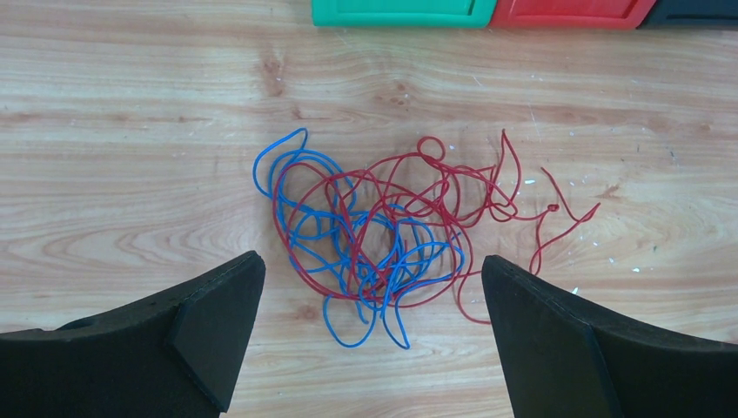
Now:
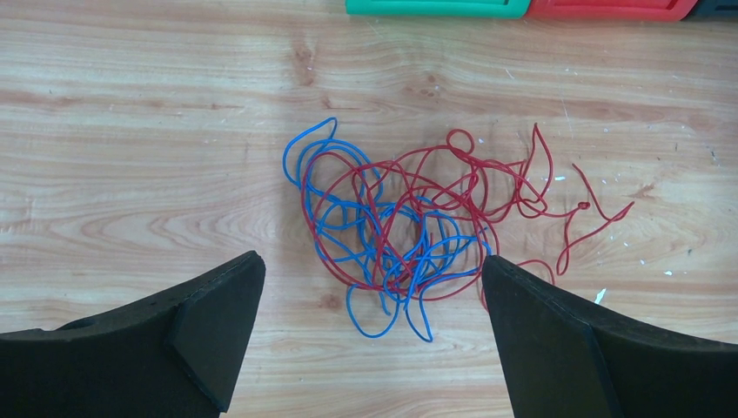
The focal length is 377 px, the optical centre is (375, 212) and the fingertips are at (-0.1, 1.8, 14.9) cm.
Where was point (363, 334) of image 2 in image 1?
[341, 344]
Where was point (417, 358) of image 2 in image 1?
[396, 365]
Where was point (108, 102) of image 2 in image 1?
[68, 117]
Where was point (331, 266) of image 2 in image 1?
[306, 276]
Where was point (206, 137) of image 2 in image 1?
[174, 150]
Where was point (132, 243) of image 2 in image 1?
[99, 261]
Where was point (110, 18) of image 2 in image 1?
[69, 31]
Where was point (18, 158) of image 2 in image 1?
out of view
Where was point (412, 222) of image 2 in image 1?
[386, 230]
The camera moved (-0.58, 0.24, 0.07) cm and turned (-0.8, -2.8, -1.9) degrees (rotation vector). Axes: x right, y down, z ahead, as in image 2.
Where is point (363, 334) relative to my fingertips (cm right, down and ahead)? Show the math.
In image 1: (341, 344)
Lens distortion: small
Without the rotation = (341, 344) rotated by (0.8, 2.8, 1.9) degrees = (355, 337)
Shift in x = 355 − 363 = -8 px, too small to triangulate
Depth ≈ 26.5 cm
Right of the camera = (x − centre x) × depth / focal length = (363 − 375) × 26.5 / 377 = -0.8 cm
Down from the camera = (y − centre y) × depth / focal length = (334 − 212) × 26.5 / 377 = 8.6 cm
From the fingertips = (right, down, depth) − fingertips = (-0.8, 8.6, 26.5) − (-0.1, 1.8, 14.9) = (-0.7, 6.8, 11.6) cm
Between the fingers? no
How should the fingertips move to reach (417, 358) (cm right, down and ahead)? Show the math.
In image 1: (396, 365)
Lens distortion: small
Without the rotation = (396, 365) rotated by (0.8, 2.8, 1.9) degrees = (409, 360)
Shift in x = 409 − 417 = -8 px, too small to triangulate
Depth ≈ 28.2 cm
Right of the camera = (x − centre x) × depth / focal length = (417 − 375) × 28.2 / 377 = 3.1 cm
Down from the camera = (y − centre y) × depth / focal length = (358 − 212) × 28.2 / 377 = 10.9 cm
From the fingertips = (right, down, depth) − fingertips = (3.1, 10.9, 28.2) − (-0.1, 1.8, 14.9) = (3.2, 9.1, 13.3) cm
Between the fingers? no
